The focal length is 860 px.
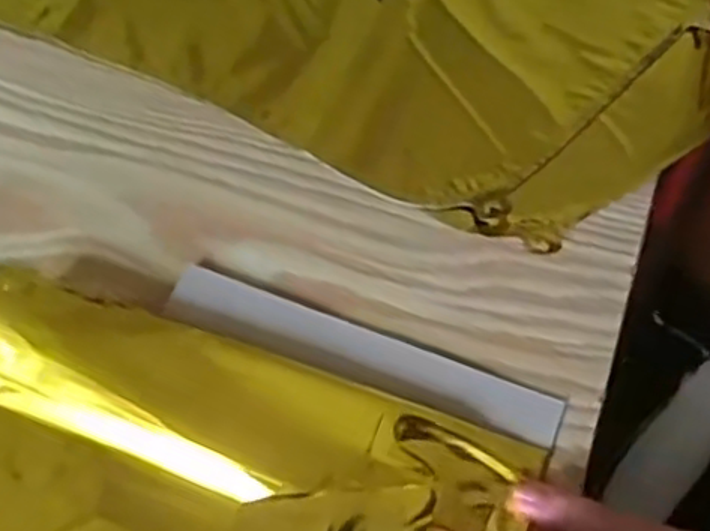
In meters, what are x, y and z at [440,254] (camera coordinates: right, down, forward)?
(0.037, -0.005, 0.370)

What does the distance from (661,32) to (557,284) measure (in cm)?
14.8

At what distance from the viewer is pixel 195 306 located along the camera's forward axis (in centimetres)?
35.4

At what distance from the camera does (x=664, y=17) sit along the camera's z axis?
422 millimetres

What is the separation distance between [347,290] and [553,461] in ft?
0.35

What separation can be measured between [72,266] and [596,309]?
0.22 meters

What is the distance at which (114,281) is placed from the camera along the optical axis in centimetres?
36.7

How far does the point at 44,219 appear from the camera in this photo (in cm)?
38.6

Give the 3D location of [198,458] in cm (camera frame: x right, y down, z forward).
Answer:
(-5.9, 7.3, 32.4)

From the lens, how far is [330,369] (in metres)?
0.34

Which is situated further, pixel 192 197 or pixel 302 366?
pixel 192 197

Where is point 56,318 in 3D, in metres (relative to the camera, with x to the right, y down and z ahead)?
(-0.119, 0.021, 0.345)

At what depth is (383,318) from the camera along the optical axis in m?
0.36

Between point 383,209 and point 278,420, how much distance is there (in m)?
0.11

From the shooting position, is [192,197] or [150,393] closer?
[150,393]

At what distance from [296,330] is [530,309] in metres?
0.10

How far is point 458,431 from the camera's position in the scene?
1.083 ft

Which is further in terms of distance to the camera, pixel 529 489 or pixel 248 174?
pixel 248 174

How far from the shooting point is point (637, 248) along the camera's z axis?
0.37 meters

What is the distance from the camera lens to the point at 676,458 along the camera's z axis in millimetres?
504
